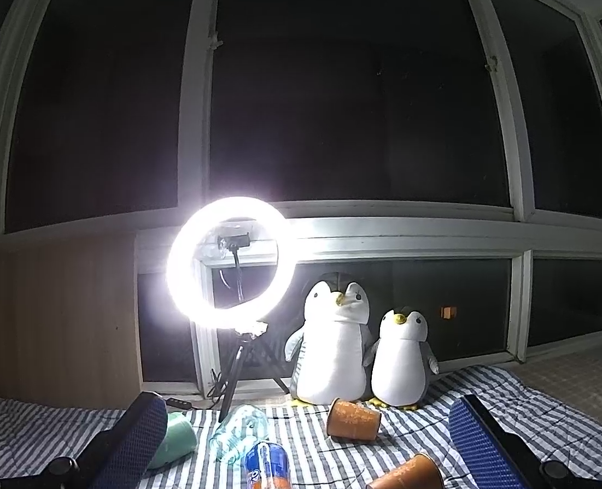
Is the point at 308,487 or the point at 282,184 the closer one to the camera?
the point at 308,487

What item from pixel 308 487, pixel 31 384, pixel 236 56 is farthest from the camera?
pixel 236 56

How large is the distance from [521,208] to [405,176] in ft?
1.195

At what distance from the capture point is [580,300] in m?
0.883

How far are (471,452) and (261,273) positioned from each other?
68.5cm

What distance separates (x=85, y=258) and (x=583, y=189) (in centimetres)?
152.1

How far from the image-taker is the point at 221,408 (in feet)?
2.231

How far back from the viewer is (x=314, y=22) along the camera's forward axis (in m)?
0.819

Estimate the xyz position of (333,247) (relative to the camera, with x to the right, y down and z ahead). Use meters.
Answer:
(0.073, 0.007, 0.758)

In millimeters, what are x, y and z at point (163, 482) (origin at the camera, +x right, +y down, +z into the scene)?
(-213, 349, 385)

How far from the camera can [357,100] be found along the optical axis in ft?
2.715

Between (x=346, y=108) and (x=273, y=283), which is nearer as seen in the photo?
(x=273, y=283)

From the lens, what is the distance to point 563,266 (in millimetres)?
870

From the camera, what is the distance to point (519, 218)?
32.66 inches

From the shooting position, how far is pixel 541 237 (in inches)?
31.83

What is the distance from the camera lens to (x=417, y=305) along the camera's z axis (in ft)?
2.739

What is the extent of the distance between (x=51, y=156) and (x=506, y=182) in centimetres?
129.6

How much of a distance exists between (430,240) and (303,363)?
1.369 ft

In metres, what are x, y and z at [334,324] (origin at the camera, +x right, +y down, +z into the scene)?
(0.070, 0.165, 0.689)

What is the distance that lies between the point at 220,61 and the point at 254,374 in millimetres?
811

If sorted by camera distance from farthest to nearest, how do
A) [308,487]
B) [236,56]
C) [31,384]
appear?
[236,56]
[31,384]
[308,487]

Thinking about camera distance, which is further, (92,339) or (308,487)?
(92,339)

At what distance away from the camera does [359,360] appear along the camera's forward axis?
0.688 m
